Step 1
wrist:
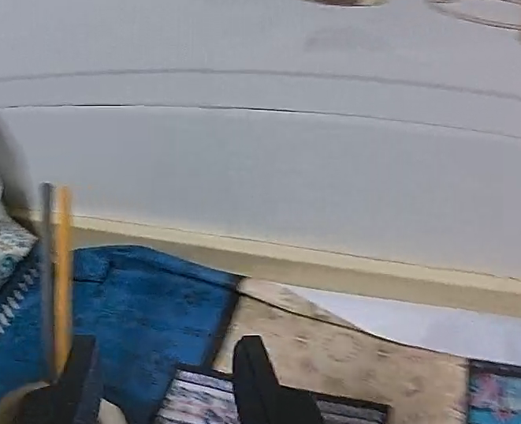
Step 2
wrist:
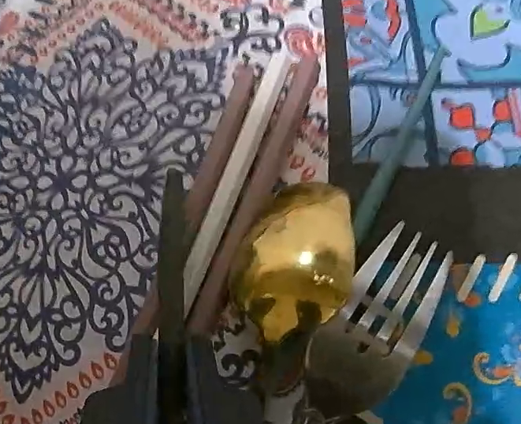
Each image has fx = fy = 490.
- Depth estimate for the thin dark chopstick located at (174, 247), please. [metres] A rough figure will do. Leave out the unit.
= 0.13
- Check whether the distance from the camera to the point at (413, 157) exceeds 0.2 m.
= No
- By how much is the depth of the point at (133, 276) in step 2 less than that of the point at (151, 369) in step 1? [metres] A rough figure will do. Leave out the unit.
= 0.24
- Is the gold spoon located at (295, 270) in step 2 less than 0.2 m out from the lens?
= Yes
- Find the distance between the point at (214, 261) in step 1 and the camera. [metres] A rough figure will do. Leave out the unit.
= 0.44
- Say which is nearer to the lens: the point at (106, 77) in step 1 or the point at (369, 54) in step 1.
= point at (369, 54) in step 1
